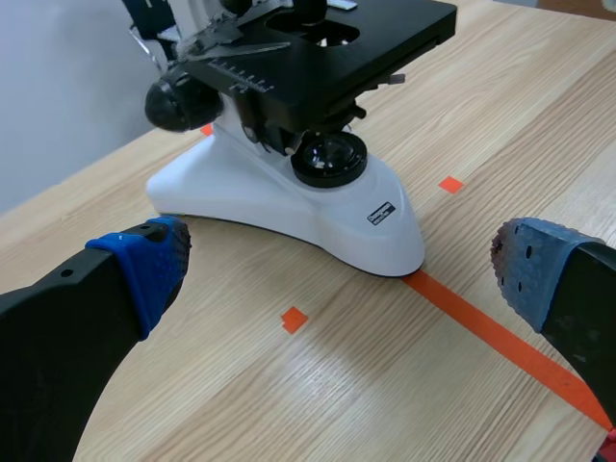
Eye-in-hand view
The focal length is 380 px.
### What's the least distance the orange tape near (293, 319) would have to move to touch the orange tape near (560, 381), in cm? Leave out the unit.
8.9

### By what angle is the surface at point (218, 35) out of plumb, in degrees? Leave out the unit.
84

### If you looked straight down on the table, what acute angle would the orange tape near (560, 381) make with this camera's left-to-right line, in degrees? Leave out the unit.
49

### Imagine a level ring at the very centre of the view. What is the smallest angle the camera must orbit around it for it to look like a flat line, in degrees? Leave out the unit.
49

